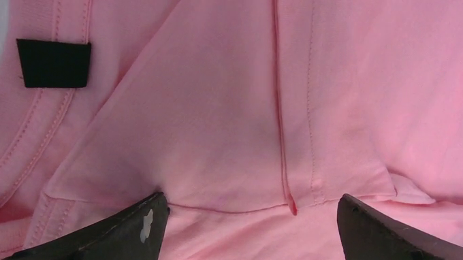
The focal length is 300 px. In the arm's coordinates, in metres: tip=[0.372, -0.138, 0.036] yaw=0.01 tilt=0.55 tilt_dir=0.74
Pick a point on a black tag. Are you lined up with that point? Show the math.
Black tag: at (54, 62)
Spot straight below the gripper: (235, 184)
Gap right in the picture ≈ -0.069 m
Gap up in the picture ≈ 0.070 m
Picture right, in the arm's axes = (cos(yaw), sin(yaw)) = (cos(0.01), sin(0.01)) = (1.000, 0.010)
Picture up, in the arm's axes = (-sin(yaw), cos(yaw)) = (-0.010, 1.000)
Move = gap right × picture right + gap up × picture up = -0.069 × (1.000, 0.010) + 0.070 × (-0.010, 1.000) = (-0.070, 0.069) m
Goal = tip + move = (0.372, -0.138) + (-0.070, 0.069) = (0.302, -0.069) m
Distance to move = √((-0.070)² + 0.069²) = 0.098 m
Lined up (within 0.02 m)? 0.098 ≥ 0.02, so no
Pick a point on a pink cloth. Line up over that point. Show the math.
Pink cloth: at (227, 102)
Spot straight below the gripper: (235, 184)
Gap right in the picture ≈ -0.004 m
Gap up in the picture ≈ 0.046 m
Picture right, in the arm's axes = (cos(yaw), sin(yaw)) = (cos(0.01), sin(0.01)) = (1.000, 0.010)
Picture up, in the arm's axes = (-sin(yaw), cos(yaw)) = (-0.010, 1.000)
Move = gap right × picture right + gap up × picture up = -0.004 × (1.000, 0.010) + 0.046 × (-0.010, 1.000) = (-0.004, 0.046) m
Goal = tip + move = (0.372, -0.138) + (-0.004, 0.046) = (0.368, -0.092) m
Distance to move = √((-0.004)² + 0.046²) = 0.046 m
Already lined up (within 0.02 m)? 0.046 ≥ 0.02, so no
